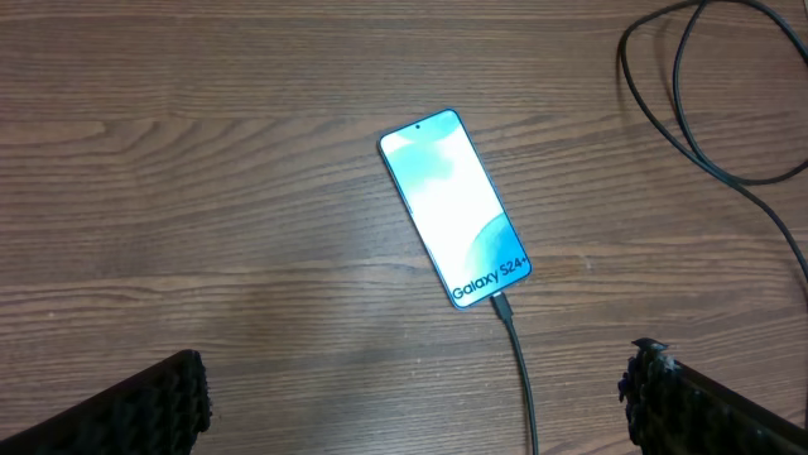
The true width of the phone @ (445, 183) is 7.5 cm.
